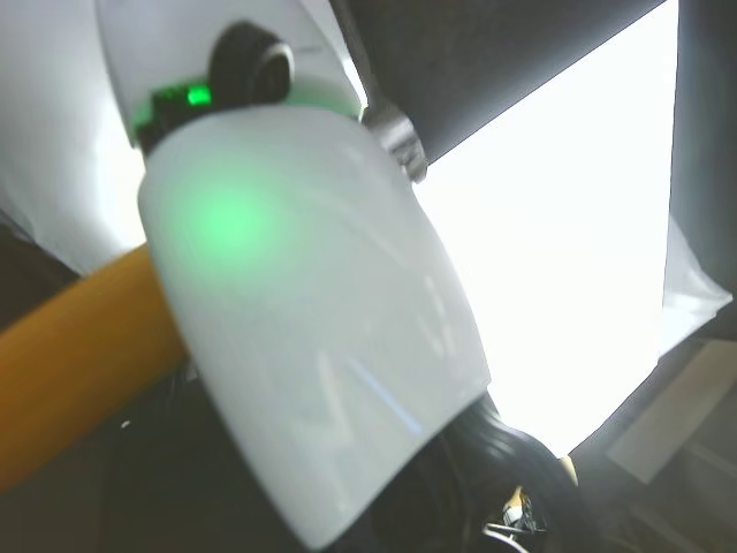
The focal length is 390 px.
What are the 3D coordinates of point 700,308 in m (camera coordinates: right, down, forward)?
(0.510, -0.004, 0.596)

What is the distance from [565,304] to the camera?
18.92 inches

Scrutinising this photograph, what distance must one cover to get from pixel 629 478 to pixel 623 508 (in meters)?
0.139

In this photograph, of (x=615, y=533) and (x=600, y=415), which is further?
(x=615, y=533)

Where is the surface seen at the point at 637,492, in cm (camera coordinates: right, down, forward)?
(114.2, 81.8, 166.7)

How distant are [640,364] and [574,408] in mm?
149

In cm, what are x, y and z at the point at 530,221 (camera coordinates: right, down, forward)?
(15.2, -9.2, 39.3)

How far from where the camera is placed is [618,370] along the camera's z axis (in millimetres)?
608

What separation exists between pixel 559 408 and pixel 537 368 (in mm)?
114

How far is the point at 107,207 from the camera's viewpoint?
0.236m

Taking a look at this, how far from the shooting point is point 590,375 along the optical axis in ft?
1.887

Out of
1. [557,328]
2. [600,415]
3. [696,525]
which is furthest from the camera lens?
[696,525]

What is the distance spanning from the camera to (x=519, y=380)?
51.3 cm

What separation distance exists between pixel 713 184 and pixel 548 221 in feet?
0.879

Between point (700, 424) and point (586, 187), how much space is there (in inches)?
71.85

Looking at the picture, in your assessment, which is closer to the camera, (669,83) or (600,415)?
(669,83)

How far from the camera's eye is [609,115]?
37.6 centimetres

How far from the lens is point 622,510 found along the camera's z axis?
169.0 cm

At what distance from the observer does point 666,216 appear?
0.487 meters

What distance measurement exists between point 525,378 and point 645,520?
5.585 feet

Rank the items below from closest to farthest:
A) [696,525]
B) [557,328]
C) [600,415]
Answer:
[557,328] → [600,415] → [696,525]

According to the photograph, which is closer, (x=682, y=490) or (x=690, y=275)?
(x=690, y=275)

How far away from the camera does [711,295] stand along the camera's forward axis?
585mm
